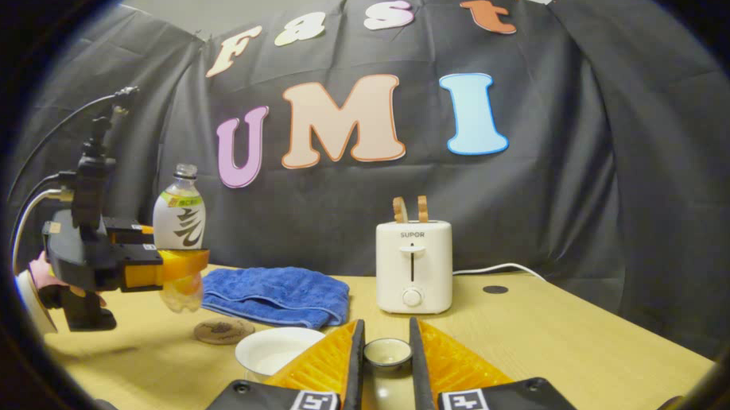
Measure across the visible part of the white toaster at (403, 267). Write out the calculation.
True size ≈ 12.8 cm
Edges: (376, 267), (452, 267)
Apparent size = 452 - 376 = 76 px
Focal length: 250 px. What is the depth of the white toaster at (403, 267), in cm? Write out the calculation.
Distance from the camera = focal length · true size / apparent size = 250 · 12.8 / 76 = 42.1 cm
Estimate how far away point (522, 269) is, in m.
0.648
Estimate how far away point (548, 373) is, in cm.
18.9
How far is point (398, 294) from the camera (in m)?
0.412
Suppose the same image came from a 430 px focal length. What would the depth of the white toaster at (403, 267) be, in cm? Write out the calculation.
Distance from the camera = focal length · true size / apparent size = 430 · 12.8 / 76 = 72.4 cm
